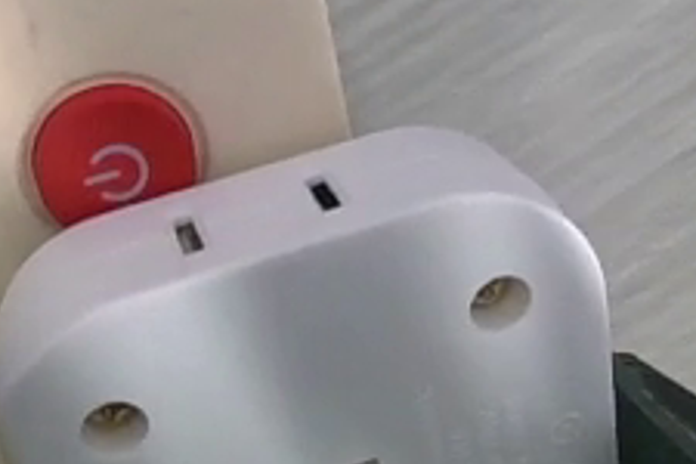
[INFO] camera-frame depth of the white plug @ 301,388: 11cm.
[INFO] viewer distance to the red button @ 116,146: 11cm.
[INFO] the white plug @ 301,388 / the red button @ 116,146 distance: 3cm.
